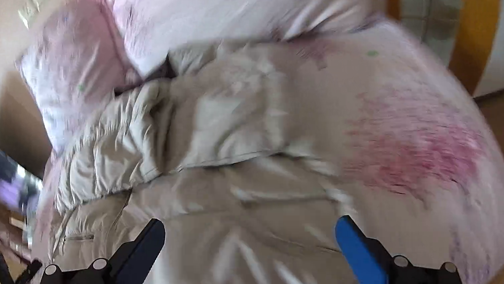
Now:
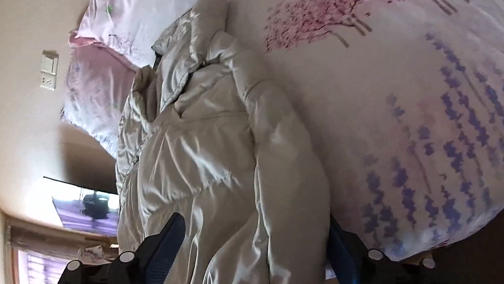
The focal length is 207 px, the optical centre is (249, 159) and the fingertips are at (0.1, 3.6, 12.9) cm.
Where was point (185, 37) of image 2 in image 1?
[257, 97]
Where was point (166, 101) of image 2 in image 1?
[201, 162]
